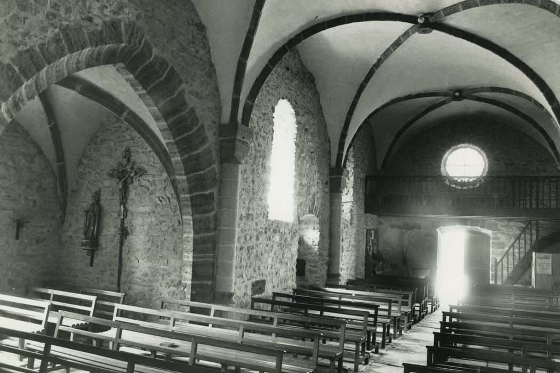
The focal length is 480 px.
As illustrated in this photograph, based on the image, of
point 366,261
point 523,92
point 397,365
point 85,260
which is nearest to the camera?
point 397,365

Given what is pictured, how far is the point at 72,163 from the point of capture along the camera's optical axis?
33.9ft

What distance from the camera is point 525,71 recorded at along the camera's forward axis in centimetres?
1010

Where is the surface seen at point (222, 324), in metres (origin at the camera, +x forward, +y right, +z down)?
(5.54, -0.66, 1.58)

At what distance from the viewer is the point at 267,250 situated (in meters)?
9.63

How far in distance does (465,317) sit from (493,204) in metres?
9.52

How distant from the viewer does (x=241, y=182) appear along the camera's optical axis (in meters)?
8.56

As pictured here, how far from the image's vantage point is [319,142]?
12.0 m

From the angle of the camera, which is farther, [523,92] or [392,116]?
[392,116]

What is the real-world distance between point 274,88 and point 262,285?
157 inches

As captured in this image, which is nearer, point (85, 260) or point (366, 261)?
point (85, 260)

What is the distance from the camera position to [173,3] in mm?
7020

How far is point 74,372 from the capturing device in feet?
20.9

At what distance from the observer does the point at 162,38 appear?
6.81 meters

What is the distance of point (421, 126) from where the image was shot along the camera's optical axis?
17500 millimetres

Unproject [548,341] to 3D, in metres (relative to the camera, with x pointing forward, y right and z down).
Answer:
(5.52, 3.06, 1.76)

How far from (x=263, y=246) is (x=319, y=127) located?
13.0 ft

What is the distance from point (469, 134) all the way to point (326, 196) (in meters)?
7.61

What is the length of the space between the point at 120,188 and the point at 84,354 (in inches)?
213

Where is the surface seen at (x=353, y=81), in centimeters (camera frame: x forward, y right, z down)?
(1144, 173, -247)

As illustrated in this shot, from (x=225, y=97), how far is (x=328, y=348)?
14.2 feet

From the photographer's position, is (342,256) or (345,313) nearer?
(345,313)

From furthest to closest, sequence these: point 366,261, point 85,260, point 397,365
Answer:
point 366,261, point 85,260, point 397,365
